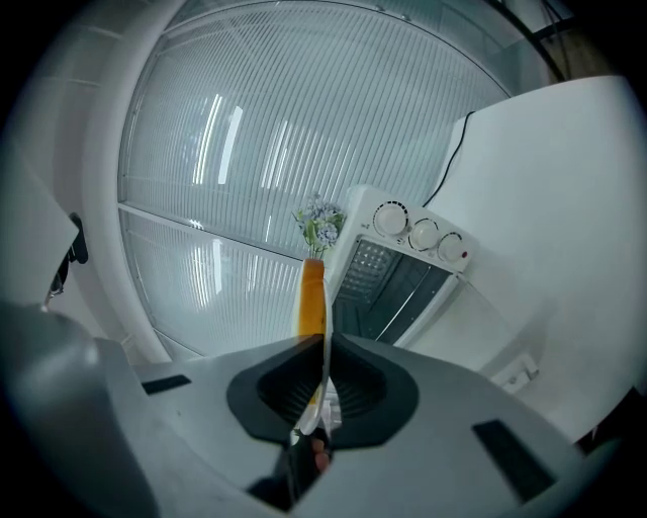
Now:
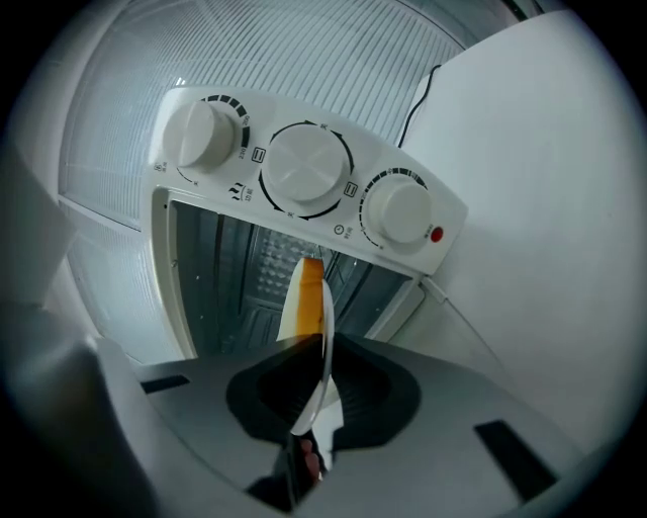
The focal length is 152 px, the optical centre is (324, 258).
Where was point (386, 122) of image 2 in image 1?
[431, 153]
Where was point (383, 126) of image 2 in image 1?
[429, 157]
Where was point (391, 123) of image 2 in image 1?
[435, 154]
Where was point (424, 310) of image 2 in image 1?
[460, 296]
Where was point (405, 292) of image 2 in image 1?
[450, 285]
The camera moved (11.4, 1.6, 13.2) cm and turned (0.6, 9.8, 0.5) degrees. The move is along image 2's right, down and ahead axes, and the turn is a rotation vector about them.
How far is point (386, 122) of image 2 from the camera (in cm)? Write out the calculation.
Same point in image 1: (431, 153)
Lens distortion: too large to triangulate
Estimated depth ≈ 31.1 cm
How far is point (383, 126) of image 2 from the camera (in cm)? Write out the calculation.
Same point in image 1: (429, 157)
Lens distortion: too large to triangulate
Estimated depth ≈ 31.6 cm
